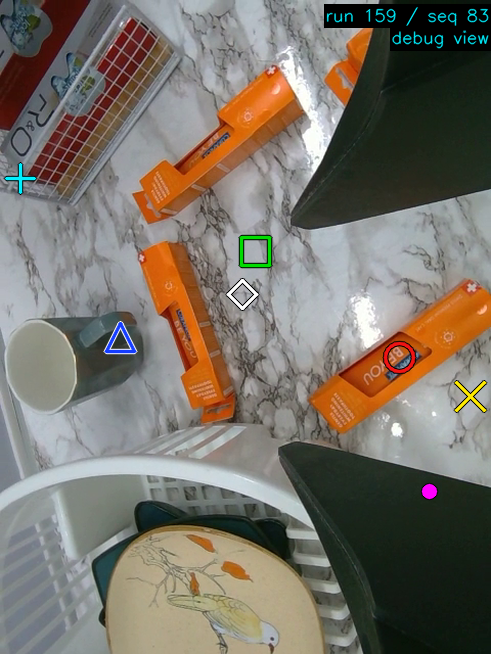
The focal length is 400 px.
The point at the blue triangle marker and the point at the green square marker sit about 15.3 cm from each other.
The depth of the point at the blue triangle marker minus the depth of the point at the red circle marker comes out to 6.7 cm.
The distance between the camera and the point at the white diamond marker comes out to 38.8 cm.
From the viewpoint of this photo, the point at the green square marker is 37.9 cm away.
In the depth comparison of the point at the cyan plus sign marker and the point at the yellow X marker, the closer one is the point at the yellow X marker.
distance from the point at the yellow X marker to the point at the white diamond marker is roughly 21.6 cm
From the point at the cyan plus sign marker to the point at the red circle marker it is 39.9 cm.
